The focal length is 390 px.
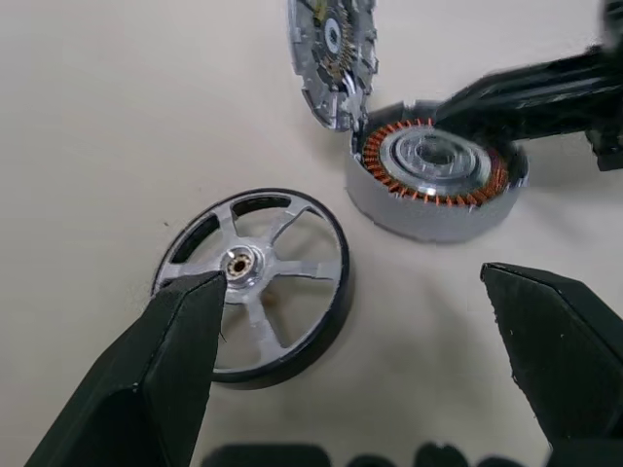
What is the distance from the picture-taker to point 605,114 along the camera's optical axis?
0.511ft

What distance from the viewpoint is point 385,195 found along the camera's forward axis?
0.561ft

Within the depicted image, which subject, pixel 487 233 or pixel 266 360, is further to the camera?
pixel 487 233

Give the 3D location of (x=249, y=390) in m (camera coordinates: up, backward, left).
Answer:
(-0.055, -0.136, 0.022)

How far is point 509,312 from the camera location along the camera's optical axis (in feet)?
0.300

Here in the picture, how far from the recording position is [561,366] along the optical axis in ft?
0.236

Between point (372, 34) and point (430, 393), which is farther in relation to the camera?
point (372, 34)

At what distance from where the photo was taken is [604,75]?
0.150m

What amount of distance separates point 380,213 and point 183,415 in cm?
13.0

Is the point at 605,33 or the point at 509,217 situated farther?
the point at 509,217

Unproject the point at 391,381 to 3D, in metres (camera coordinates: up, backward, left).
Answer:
(-0.053, -0.139, -0.029)

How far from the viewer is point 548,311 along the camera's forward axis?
0.076 meters

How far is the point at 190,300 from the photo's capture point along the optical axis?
7.9 cm

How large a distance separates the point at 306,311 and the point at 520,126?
12.7 centimetres

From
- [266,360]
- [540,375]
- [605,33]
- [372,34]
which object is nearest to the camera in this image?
[540,375]

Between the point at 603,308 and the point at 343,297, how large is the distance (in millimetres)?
74

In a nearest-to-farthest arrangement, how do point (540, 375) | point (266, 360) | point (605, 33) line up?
point (540, 375), point (266, 360), point (605, 33)

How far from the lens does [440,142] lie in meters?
0.197

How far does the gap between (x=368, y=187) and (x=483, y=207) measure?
0.051m

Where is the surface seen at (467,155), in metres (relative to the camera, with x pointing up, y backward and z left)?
(0.041, -0.191, -0.078)

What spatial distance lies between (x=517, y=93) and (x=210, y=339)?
161mm

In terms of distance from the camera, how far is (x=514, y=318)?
8.9 centimetres

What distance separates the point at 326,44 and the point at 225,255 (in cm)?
10.0
